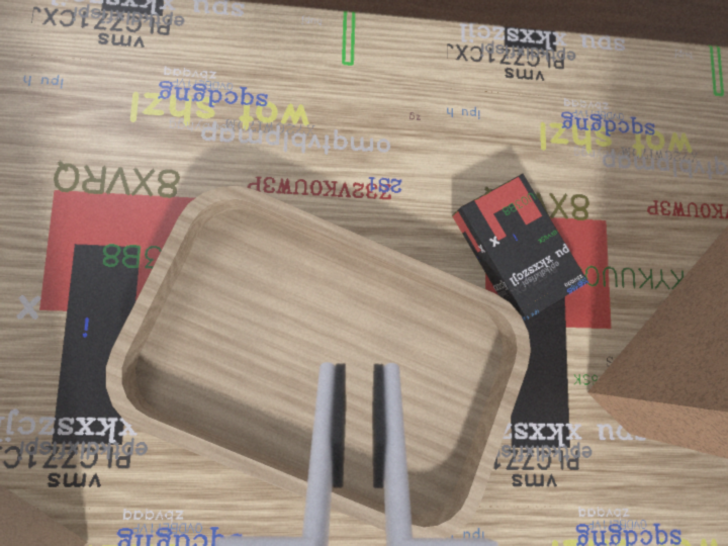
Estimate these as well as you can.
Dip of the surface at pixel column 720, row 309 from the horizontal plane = 90 degrees
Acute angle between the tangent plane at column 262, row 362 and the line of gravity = 90 degrees
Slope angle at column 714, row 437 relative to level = 90 degrees
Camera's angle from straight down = 11 degrees
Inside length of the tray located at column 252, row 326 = 5.8 inches
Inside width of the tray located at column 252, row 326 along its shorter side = 3.7 inches
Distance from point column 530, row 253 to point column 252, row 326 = 5.1 inches
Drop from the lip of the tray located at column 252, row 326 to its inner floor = 0.7 inches
